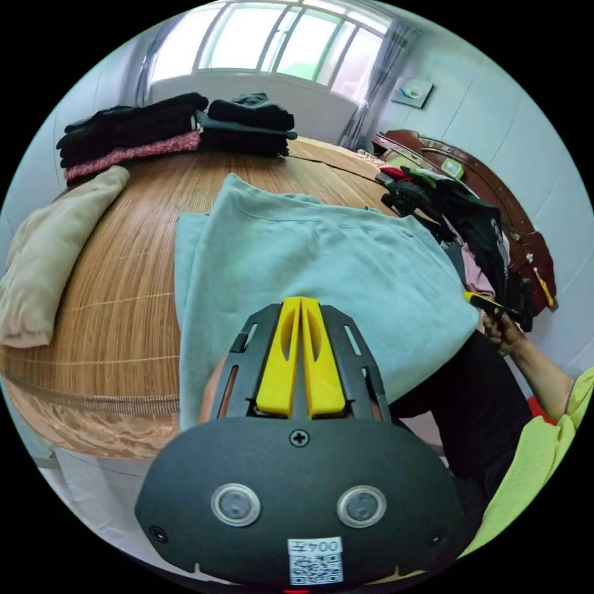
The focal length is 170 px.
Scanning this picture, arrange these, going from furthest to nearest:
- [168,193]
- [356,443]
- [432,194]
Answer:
[432,194]
[168,193]
[356,443]

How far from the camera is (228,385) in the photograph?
2.66 inches

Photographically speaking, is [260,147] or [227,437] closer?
[227,437]

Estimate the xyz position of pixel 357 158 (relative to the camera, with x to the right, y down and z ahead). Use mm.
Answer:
(533, -1316, 1214)

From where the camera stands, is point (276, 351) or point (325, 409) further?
point (276, 351)

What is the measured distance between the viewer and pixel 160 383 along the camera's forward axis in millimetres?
118

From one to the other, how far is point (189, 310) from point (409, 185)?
103.3 cm

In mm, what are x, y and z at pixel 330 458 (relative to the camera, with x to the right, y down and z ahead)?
(10, 47, 40)

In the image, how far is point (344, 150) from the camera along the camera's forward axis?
1.253 metres

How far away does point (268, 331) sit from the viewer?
3.63 inches

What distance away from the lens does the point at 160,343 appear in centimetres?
13.7

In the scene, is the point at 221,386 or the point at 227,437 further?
the point at 221,386

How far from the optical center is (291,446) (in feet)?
0.143

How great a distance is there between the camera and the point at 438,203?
1.977ft

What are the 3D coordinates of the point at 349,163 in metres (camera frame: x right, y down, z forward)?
(0.316, -0.870, 0.863)

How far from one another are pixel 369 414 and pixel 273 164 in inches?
26.48

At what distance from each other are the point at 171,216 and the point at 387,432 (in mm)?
365

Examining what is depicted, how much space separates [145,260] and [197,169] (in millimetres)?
360

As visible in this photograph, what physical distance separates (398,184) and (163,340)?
104.7 centimetres

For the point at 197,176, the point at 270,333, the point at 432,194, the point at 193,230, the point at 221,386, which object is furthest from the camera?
the point at 432,194

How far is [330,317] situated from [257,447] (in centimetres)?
7.9

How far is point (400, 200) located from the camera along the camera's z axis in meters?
0.561

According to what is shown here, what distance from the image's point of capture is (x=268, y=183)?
0.376 m
